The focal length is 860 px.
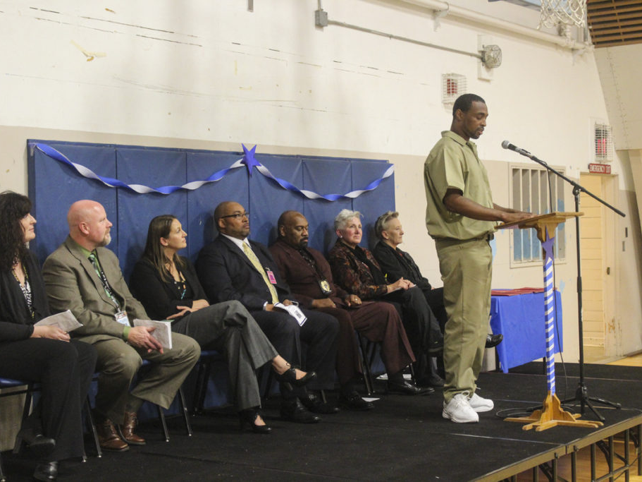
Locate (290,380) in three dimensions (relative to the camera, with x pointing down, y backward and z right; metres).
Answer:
(0.70, -4.36, -0.15)

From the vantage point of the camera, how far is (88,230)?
4.10 m

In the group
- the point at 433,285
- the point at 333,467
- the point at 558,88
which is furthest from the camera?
the point at 558,88

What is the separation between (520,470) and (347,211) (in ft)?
8.39

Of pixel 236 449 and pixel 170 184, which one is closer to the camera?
pixel 236 449

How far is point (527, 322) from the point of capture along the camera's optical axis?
6.67m

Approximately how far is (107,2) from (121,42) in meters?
0.22

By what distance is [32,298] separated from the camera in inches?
147

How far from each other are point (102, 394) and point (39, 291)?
56 cm

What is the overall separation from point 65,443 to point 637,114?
7.56 m

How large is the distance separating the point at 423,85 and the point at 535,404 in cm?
304

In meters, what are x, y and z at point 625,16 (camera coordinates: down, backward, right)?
(-2.23, -8.57, 3.03)

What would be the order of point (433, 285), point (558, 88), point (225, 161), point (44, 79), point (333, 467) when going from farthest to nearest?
point (558, 88) → point (433, 285) → point (225, 161) → point (44, 79) → point (333, 467)

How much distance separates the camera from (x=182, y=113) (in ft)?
16.8

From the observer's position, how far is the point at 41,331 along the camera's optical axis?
3612mm

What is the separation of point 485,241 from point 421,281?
1758 millimetres

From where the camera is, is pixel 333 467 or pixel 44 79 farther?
pixel 44 79

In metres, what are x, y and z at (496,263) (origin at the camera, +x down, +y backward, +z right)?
(0.20, -7.68, 1.56)

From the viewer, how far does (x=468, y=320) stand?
167 inches

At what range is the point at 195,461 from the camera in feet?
12.1

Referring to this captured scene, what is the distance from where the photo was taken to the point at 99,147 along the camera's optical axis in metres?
4.59

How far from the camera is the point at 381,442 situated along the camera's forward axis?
3960mm

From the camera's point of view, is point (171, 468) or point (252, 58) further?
point (252, 58)
